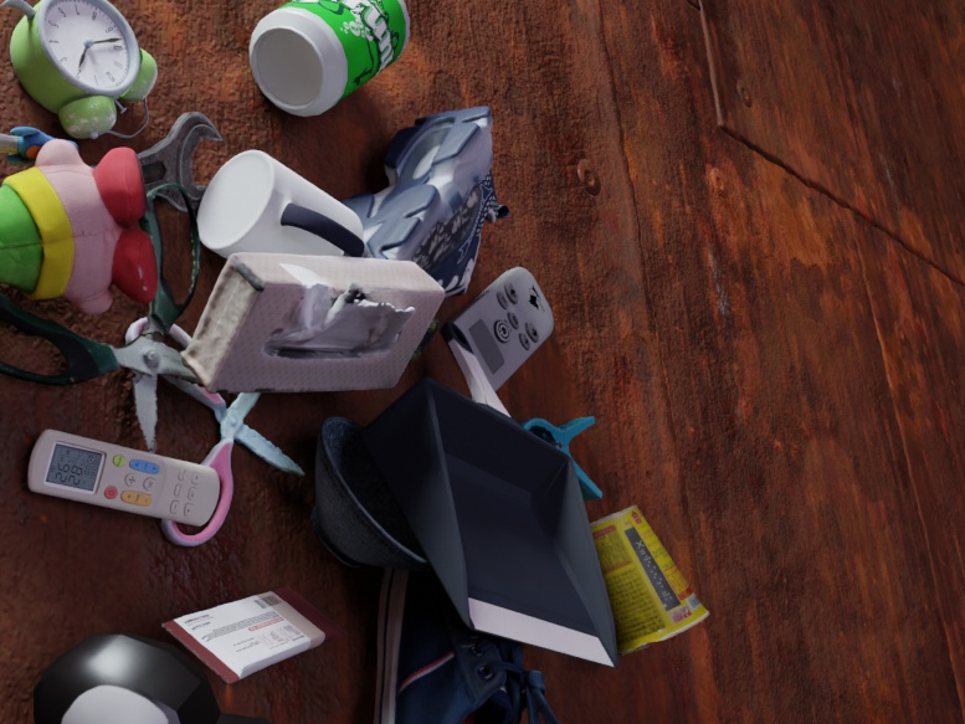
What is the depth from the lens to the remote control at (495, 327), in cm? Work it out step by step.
Edge pixels: (472, 353), (540, 287)
Physical size across the line of sight ≈ 8.8 cm
Size in pixels = √((540 - 472)² + (353 - 287)²) = 95 px
Focal length ≈ 1140 px
Distance from the camera = focal length · physical size / size in pixels = 1140 · 8.8 / 95 = 105.6 cm
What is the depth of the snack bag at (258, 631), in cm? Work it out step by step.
Edge pixels: (162, 624), (332, 633)
Physical size across the line of sight ≈ 10.7 cm
Size in pixels = √((332 - 162)² + (633 - 624)²) = 170 px
Distance from the camera = focal length · physical size / size in pixels = 1140 · 10.7 / 170 = 71.8 cm
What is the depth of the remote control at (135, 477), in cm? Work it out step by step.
Edge pixels: (29, 457), (218, 501)
Physical size across the line of sight ≈ 12.1 cm
Size in pixels = √((218 - 29)² + (501 - 457)²) = 194 px
Distance from the camera = focal length · physical size / size in pixels = 1140 · 12.1 / 194 = 71.1 cm
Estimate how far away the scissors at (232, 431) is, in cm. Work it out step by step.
Edge pixels: (127, 327), (231, 502)
Physical size across the line of sight ≈ 14.0 cm
Size in pixels = √((231 - 127)² + (502 - 327)²) = 204 px
Distance from the camera = focal length · physical size / size in pixels = 1140 · 14.0 / 204 = 78.2 cm
